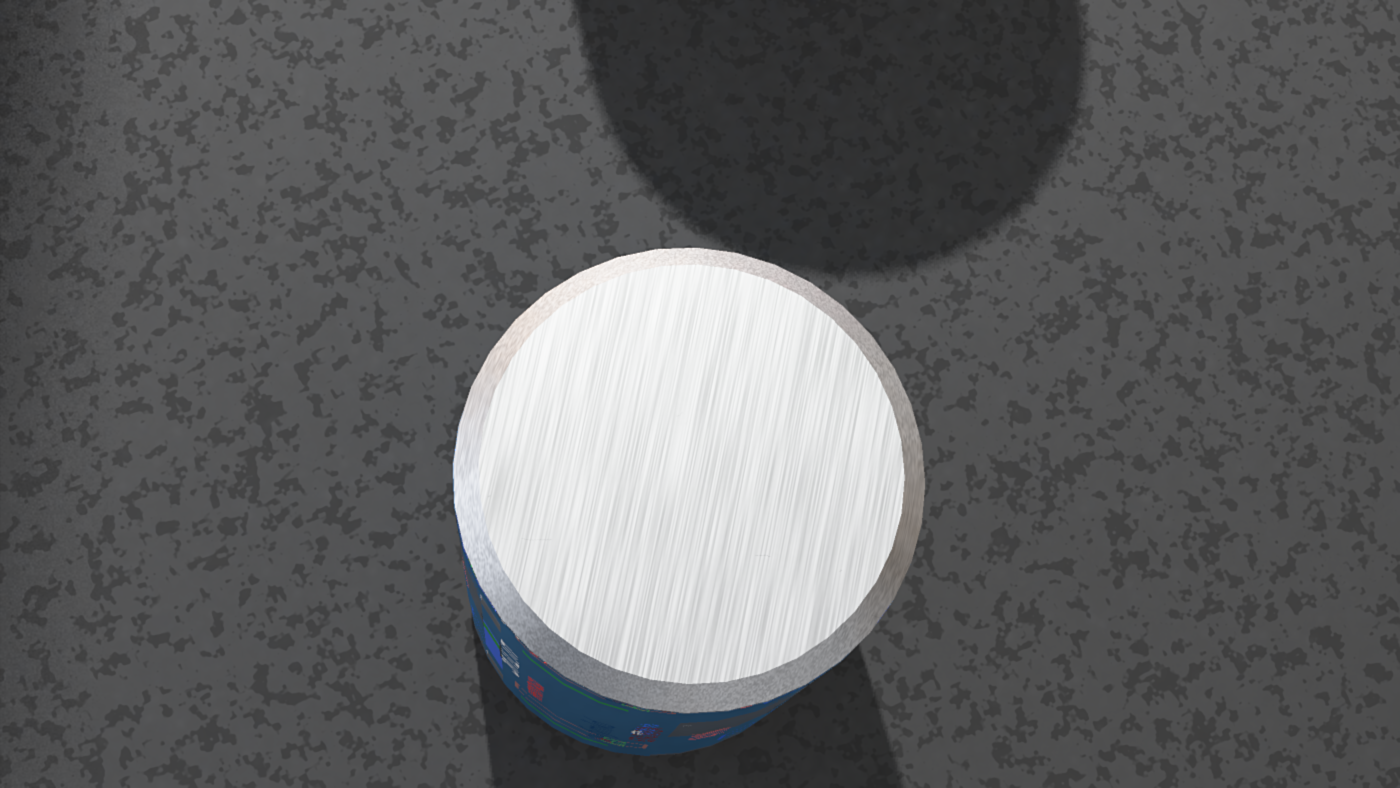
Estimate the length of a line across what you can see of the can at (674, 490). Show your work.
Real size ≈ 7.3 cm
Opposite edges: (541, 297), (808, 684)
Size in the image = √((808 - 541)² + (684 - 297)²) = 470 px
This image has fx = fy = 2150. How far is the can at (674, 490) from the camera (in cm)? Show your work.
Distance = focal length · real size / size in the image = 2150 · 7.3 / 470 = 33.4 cm
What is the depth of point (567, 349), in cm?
33.4
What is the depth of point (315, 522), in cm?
43.5
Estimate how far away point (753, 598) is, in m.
0.328
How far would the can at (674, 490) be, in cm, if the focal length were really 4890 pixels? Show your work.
Distance = focal length · real size / size in the image = 4890 · 7.3 / 470 = 76.0 cm
